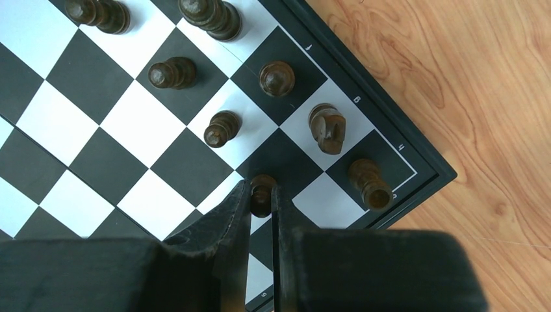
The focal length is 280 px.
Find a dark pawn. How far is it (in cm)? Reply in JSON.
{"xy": [104, 14], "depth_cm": 12.2}
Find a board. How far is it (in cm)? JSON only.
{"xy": [114, 172], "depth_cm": 16.3}
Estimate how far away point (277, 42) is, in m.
0.135
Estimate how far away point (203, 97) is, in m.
0.146
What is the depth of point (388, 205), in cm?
12.4
